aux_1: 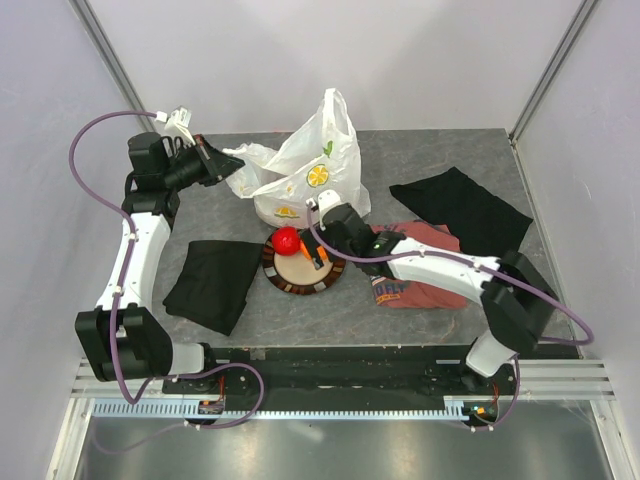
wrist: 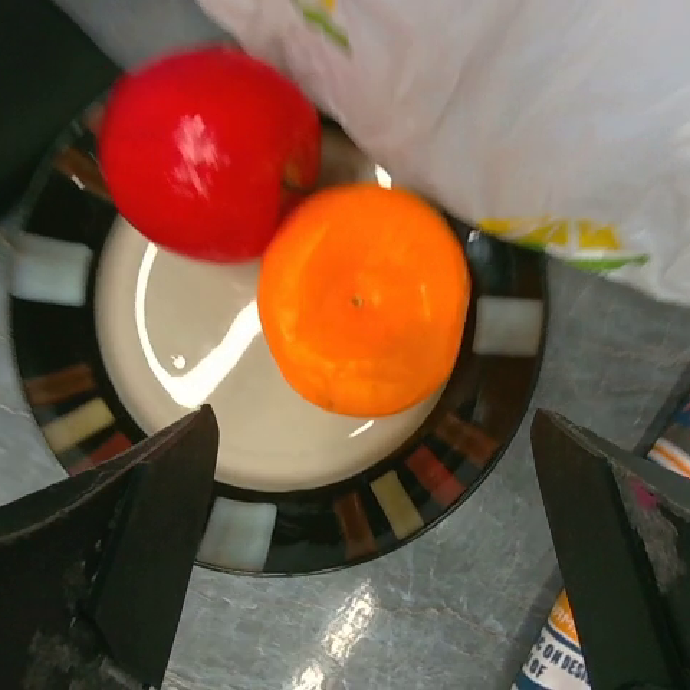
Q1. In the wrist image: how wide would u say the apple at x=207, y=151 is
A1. Around 6.7 cm across.

